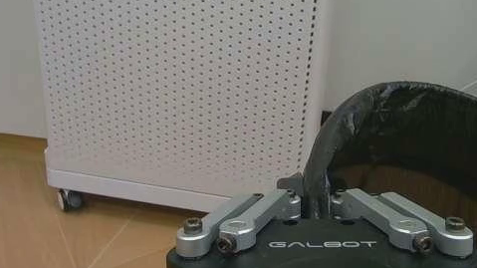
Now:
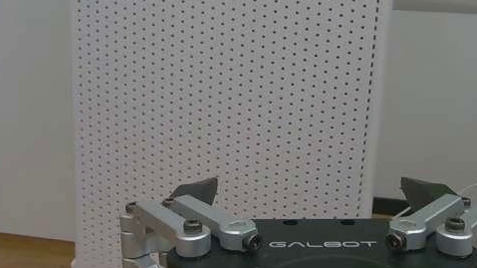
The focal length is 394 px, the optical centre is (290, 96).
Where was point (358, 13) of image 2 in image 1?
out of view
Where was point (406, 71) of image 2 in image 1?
out of view
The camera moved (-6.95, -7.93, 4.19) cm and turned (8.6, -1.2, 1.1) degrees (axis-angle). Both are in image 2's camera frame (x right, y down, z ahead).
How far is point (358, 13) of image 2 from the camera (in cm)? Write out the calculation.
Same point in image 1: out of view, so can't triangulate
Depth by eye ~ 59.3 cm
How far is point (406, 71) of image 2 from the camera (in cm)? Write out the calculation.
Same point in image 1: out of view, so can't triangulate
Depth by eye ~ 125.8 cm
